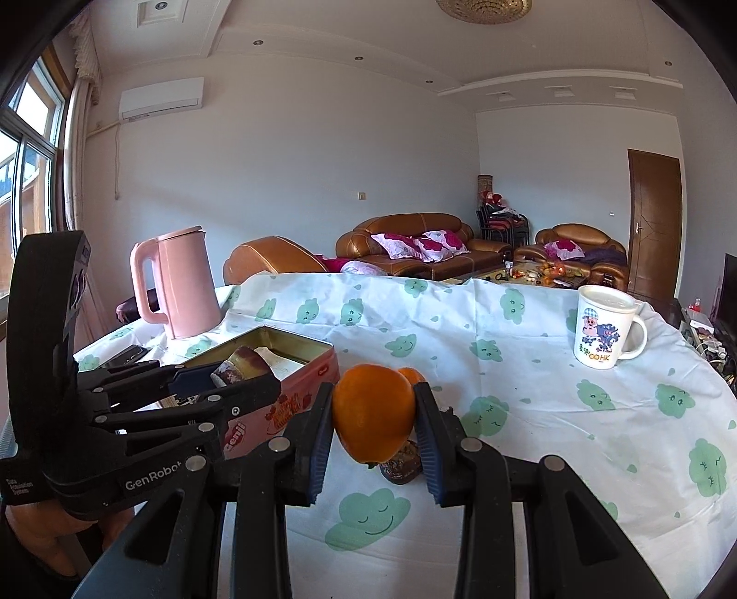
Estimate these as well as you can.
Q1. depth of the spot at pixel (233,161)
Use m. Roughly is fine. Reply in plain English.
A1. It's 2.1 m away.

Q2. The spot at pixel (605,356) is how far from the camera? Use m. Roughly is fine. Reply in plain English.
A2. About 0.3 m from the camera.

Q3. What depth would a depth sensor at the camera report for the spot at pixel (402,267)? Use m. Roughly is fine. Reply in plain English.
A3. Maybe 2.4 m.

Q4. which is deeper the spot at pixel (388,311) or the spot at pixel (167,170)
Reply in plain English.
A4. The spot at pixel (167,170), I'd say.

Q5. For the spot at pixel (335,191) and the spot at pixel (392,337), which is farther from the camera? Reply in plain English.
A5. Farther: the spot at pixel (335,191)

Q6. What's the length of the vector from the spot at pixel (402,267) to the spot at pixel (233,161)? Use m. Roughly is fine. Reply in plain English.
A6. Close to 1.8 m.

